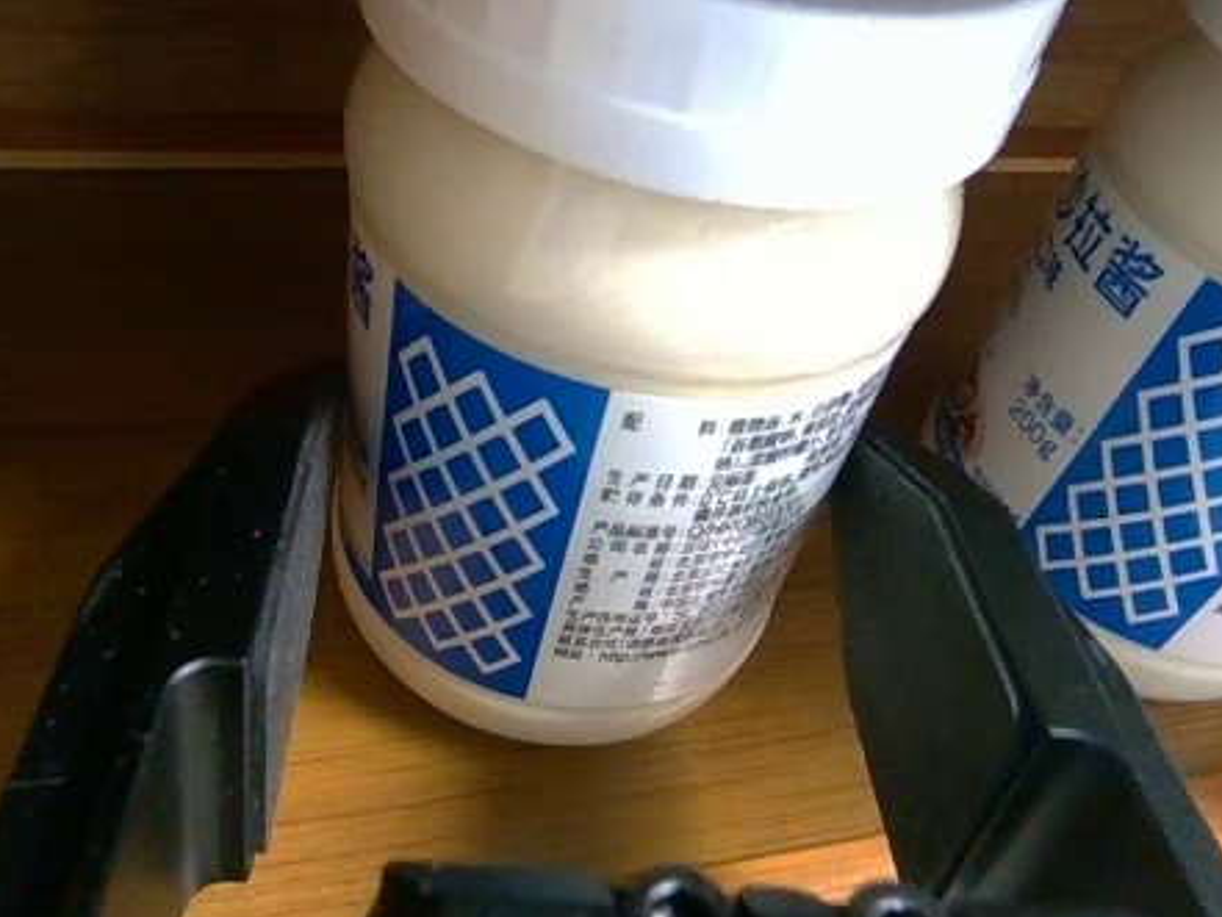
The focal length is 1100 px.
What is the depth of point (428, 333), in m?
0.09
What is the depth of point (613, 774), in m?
0.12
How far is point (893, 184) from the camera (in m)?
0.07
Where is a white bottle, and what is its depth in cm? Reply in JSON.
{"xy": [707, 23], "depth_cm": 6.2}
